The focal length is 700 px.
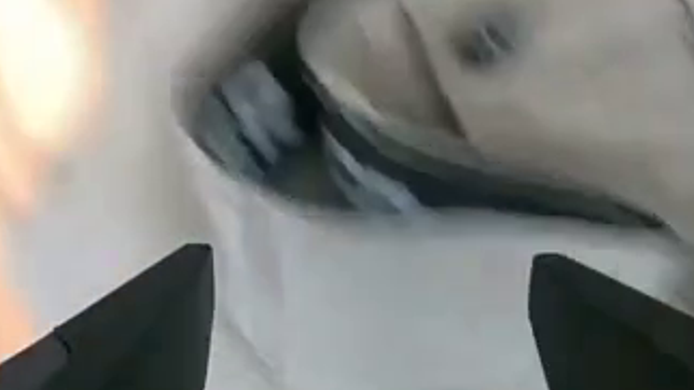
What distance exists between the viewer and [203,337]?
0.10 m

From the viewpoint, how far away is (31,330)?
23.9 centimetres

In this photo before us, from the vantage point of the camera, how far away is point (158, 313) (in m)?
0.08

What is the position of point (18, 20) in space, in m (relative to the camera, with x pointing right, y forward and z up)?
(-0.117, 0.239, 0.062)

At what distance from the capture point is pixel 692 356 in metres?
0.07

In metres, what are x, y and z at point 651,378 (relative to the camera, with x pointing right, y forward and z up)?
(0.033, 0.078, -0.020)

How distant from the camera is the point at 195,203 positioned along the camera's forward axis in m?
0.23

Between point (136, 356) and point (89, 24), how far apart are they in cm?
19.6

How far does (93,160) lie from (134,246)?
33 mm

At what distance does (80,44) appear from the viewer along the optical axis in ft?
0.78

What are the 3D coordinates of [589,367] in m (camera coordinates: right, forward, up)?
(0.030, 0.090, -0.021)

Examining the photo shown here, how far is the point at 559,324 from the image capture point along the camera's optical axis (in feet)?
0.32

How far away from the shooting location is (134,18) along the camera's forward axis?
23.7cm

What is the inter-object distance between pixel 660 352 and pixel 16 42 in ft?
0.76

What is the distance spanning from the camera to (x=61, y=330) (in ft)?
0.24
